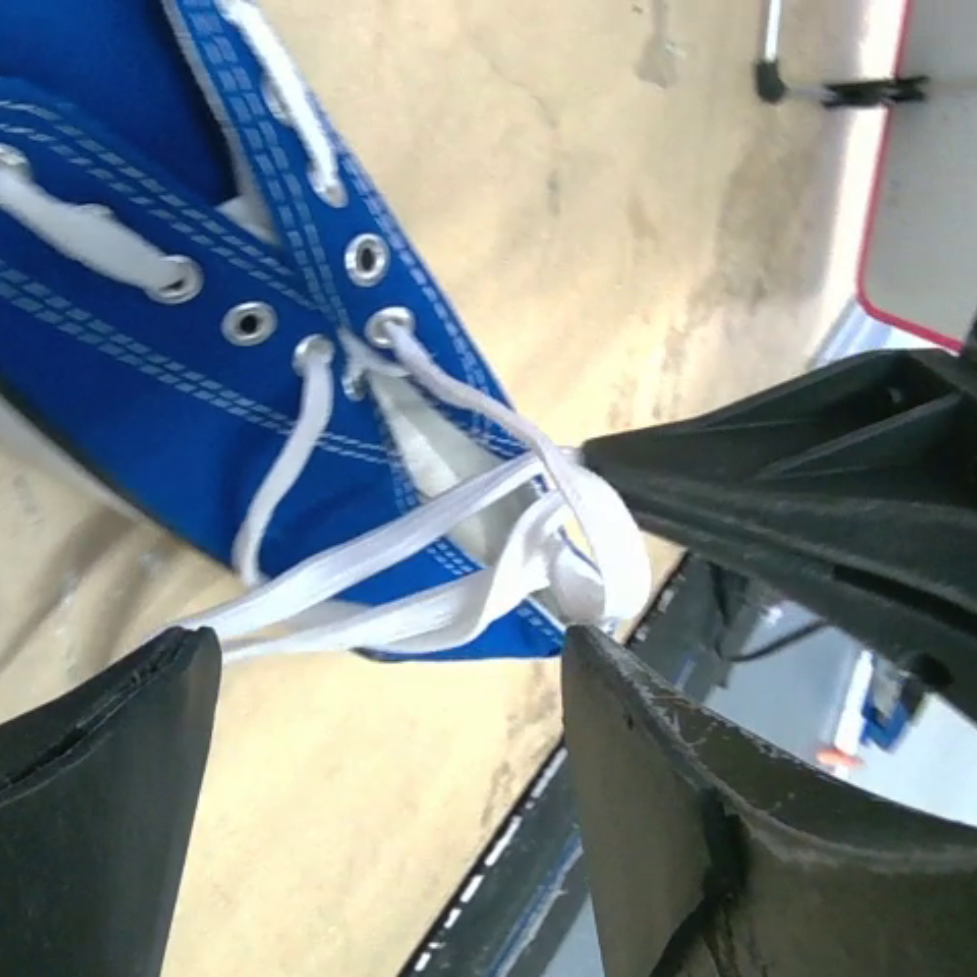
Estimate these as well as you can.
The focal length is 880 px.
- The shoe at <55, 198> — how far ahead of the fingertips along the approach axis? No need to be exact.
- 2 in
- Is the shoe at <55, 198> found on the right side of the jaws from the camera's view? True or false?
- False
